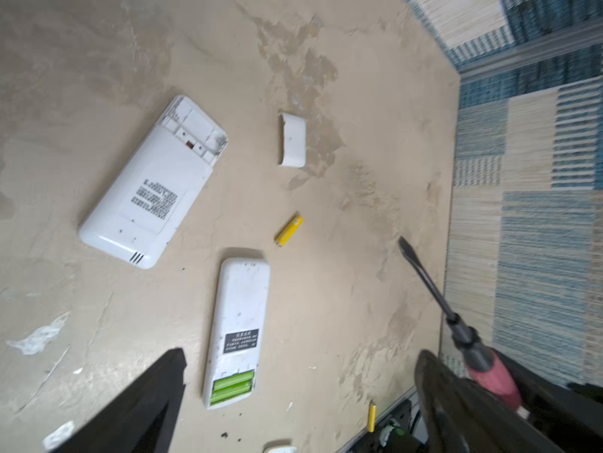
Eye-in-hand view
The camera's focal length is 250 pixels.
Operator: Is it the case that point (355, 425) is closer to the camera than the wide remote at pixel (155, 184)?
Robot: no
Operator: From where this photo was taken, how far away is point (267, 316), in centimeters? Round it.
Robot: 29 centimeters
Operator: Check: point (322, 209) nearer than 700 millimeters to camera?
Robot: yes
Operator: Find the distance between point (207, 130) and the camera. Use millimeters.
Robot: 219 millimeters
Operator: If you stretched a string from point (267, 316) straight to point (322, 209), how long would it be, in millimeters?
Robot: 144 millimeters
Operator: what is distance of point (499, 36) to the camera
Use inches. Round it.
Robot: 22 inches
